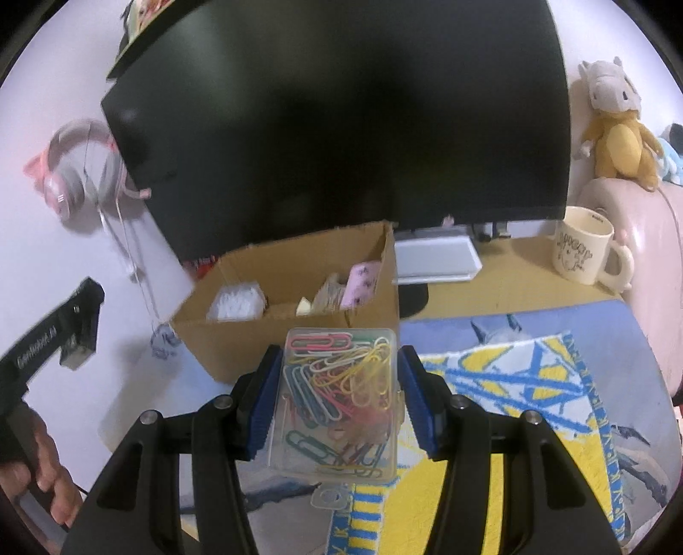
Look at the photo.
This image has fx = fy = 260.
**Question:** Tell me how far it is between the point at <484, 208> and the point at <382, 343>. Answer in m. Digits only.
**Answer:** 0.24

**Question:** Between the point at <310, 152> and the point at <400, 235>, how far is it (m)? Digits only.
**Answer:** 0.16

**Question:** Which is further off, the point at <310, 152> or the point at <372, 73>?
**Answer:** point at <310, 152>

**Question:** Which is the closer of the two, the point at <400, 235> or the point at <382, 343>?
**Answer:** point at <382, 343>

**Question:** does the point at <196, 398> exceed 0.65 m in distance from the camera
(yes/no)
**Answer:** no

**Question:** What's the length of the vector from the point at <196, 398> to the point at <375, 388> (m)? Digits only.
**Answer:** 0.29

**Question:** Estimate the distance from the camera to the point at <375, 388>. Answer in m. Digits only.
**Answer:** 0.10

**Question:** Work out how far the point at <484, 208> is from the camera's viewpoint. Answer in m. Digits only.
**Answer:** 0.26

